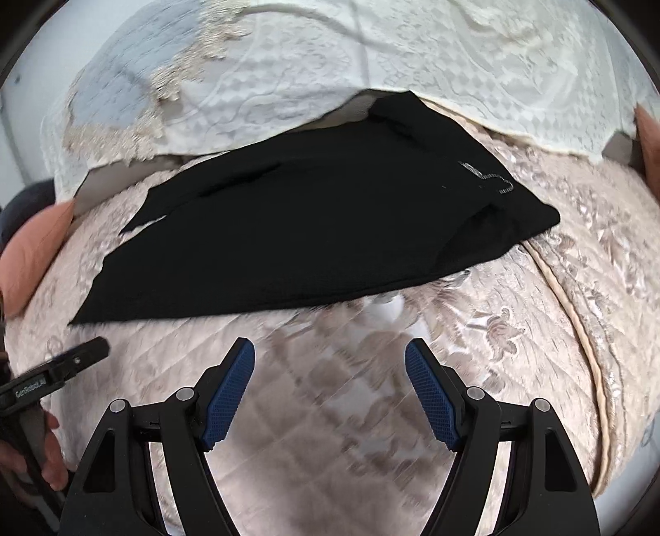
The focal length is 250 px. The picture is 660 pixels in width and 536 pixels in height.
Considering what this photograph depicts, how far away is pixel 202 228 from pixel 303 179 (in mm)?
125

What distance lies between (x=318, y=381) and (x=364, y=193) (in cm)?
17.2

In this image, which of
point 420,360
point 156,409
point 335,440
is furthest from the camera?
point 335,440

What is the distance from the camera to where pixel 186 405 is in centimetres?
6.5

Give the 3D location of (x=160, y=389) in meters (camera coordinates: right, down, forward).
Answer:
(-0.127, 0.086, 0.148)

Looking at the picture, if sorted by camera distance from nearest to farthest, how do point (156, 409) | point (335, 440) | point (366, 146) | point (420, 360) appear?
point (156, 409)
point (420, 360)
point (335, 440)
point (366, 146)

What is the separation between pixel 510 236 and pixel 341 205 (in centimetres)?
15.2

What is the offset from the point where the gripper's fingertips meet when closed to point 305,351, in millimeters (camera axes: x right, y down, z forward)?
(-15, 11, 26)

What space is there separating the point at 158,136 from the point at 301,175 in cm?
46.9

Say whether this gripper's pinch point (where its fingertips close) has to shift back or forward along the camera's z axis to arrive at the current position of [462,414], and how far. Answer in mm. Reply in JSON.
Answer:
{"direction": "back", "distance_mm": 65}

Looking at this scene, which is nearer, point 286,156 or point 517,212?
point 517,212

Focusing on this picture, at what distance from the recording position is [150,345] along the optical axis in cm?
17.7

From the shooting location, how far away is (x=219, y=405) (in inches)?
2.84

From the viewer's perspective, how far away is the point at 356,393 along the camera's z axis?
0.437 feet

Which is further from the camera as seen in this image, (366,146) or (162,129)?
(162,129)

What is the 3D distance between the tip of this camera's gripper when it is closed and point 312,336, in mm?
34

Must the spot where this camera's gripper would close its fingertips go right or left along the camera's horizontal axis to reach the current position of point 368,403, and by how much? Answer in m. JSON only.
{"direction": "right", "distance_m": 0.022}

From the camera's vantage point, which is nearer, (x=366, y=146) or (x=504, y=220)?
(x=504, y=220)

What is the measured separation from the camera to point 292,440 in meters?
0.120

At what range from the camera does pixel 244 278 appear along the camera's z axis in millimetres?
185

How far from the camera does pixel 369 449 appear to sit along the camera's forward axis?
0.365 ft

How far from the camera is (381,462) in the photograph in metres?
0.105

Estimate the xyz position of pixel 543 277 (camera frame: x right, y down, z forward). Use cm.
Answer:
(17.7, 0.0, 15.3)

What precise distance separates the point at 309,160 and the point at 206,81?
0.355m

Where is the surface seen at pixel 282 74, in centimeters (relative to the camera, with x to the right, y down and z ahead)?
(-8.5, -38.3, 36.1)

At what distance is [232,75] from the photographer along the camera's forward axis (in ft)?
1.185

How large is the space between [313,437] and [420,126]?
0.383 m
